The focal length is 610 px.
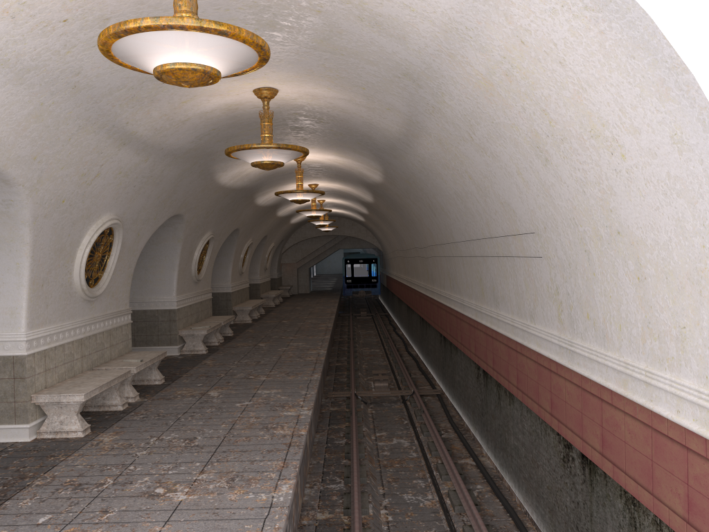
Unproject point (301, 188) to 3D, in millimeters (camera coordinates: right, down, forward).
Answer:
(-1052, -1533, 12195)

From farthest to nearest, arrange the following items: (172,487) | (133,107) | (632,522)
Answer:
(133,107)
(172,487)
(632,522)

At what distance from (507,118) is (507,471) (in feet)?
17.1

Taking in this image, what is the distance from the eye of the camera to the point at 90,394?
717 centimetres

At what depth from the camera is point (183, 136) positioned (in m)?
8.33

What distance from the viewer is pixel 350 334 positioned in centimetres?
2287

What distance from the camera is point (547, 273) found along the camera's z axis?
5.72 meters

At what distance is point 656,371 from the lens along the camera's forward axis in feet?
12.5

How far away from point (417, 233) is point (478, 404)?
5.42 metres

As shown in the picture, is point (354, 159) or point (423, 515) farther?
point (354, 159)

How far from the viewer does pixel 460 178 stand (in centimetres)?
731

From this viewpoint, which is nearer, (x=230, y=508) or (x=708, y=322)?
(x=708, y=322)

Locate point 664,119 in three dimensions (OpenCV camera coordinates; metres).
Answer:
(1.49, -0.70, 2.94)

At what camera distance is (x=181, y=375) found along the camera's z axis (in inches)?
418

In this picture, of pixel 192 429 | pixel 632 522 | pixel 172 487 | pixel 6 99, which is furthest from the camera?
pixel 192 429

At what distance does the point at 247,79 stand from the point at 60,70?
2.22 metres

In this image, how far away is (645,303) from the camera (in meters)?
3.88

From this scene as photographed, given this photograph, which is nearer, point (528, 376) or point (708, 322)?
point (708, 322)

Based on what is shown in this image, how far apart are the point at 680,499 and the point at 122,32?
163 inches

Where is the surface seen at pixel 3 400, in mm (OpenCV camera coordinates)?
(-3951, 1510, 6918)

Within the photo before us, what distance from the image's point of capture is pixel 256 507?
16.2 feet

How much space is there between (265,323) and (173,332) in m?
6.03

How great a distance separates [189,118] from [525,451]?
5.78m
